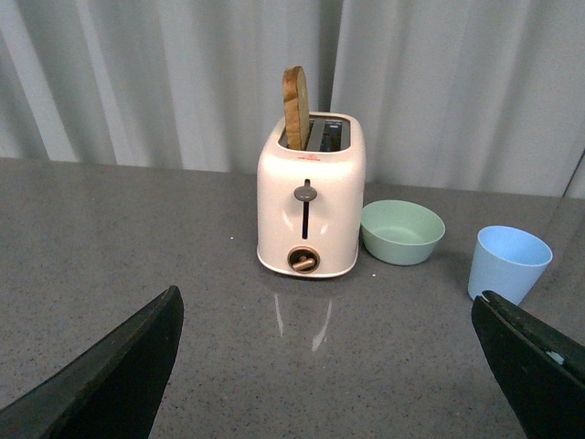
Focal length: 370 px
The picture puts the point at (60, 41) at a depth of 65.8 centimetres.
The z-distance from the camera to the point at (511, 91) is 60.9 centimetres.
Measured in 3D, the distance from the point at (445, 357) to the point at (21, 275) is 53.4 centimetres.
From the lens, the point at (574, 260) is about 52.7 centimetres away.
From the point at (60, 41) to the point at (511, 91) it is 80.0 centimetres.
Looking at the point at (445, 357) and the point at (357, 110), what sits nearer the lens is the point at (445, 357).
The depth of the point at (178, 202) is 66.3 centimetres.
From the lens, the point at (21, 275) is about 48.1 centimetres away.
